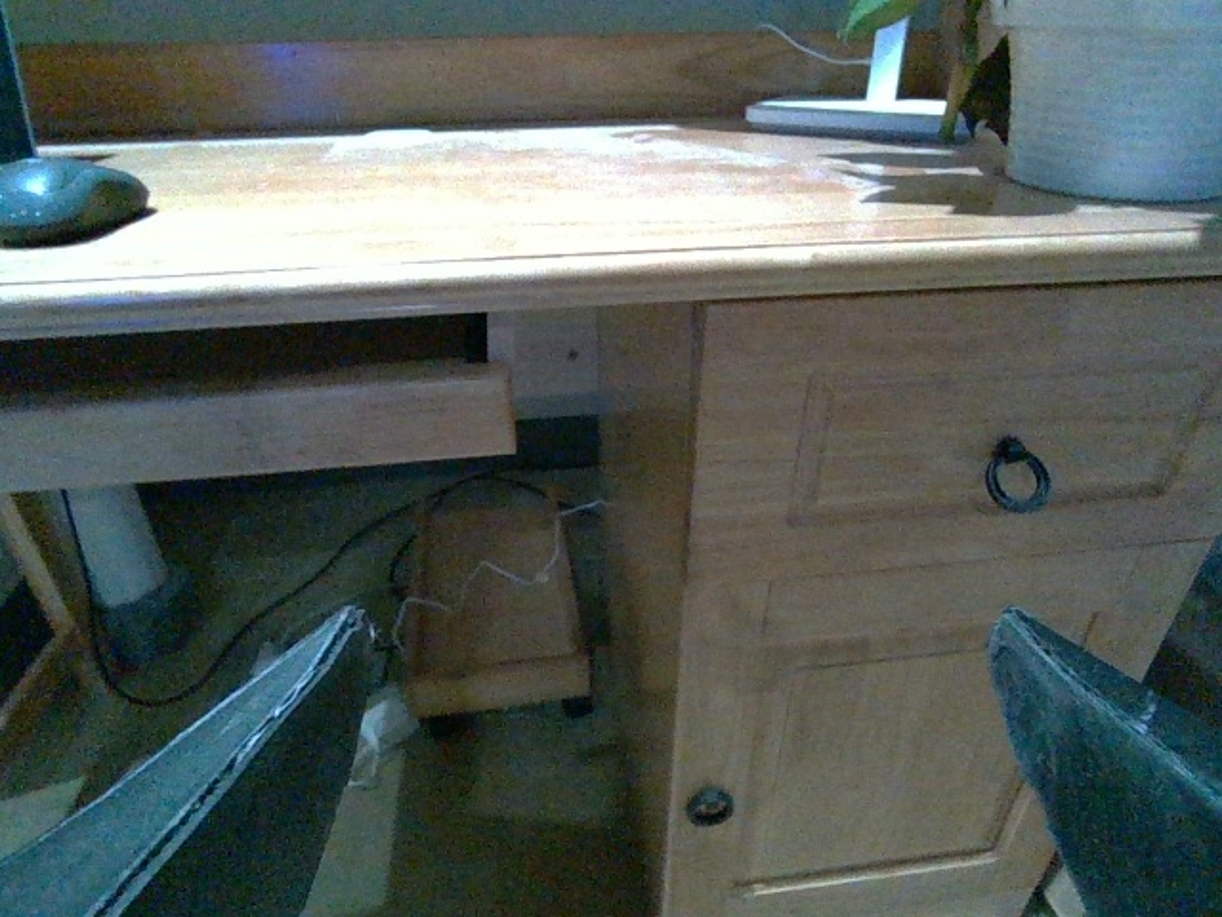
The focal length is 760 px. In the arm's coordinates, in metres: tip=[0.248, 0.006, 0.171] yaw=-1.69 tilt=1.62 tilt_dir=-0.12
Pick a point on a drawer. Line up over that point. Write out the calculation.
Drawer: at (955, 440)
Going straight down, the gripper lands at: (669, 816)
Offset right in the picture ~ 0.194 m
Offset up in the picture ~ 0.337 m
Picture right, in the arm's axes = (cos(yaw), sin(yaw)) = (cos(-1.69), sin(-1.69)) = (-0.119, -0.993)
Picture up, in the arm's axes = (-sin(yaw), cos(yaw)) = (0.993, -0.119)
Move = offset right * picture right + offset up * picture up = 0.194 * (-0.119, -0.993) + 0.337 * (0.993, -0.119) = (0.312, -0.233) m
Target = tip + move = (0.248, 0.006) + (0.312, -0.233) = (0.560, -0.227) m
Distance to move = sqrt(0.312**2 + (-0.233)**2) = 0.389 m
Lined up already (within 0.02 m)? 0.389 >= 0.02, so no
